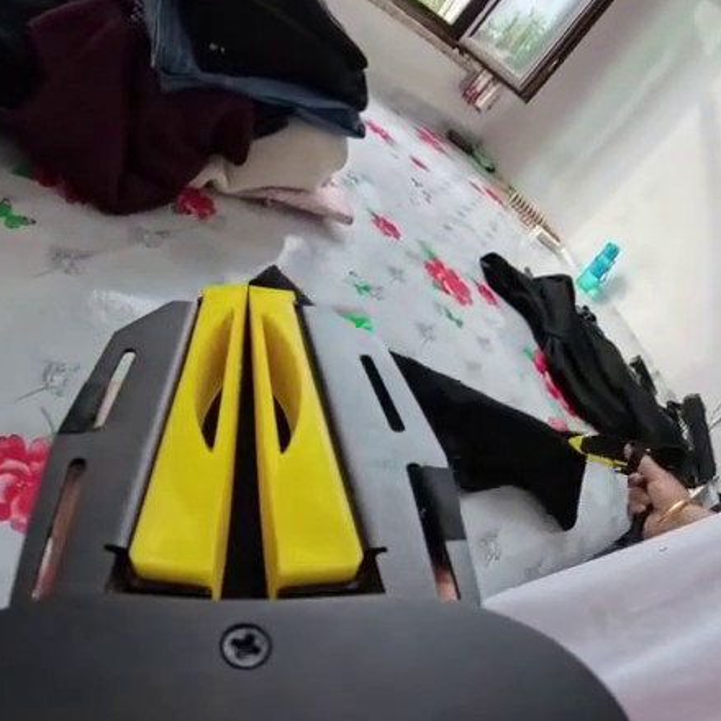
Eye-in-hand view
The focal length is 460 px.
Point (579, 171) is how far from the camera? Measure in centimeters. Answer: 251.7 centimeters
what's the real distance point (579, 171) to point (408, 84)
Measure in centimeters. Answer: 116.9 centimeters
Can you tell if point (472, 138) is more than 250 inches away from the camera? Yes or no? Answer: no
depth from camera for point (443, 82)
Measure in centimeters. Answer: 248.5 centimeters
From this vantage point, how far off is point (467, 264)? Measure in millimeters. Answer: 1400 millimeters
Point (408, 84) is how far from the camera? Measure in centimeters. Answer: 243.7 centimeters
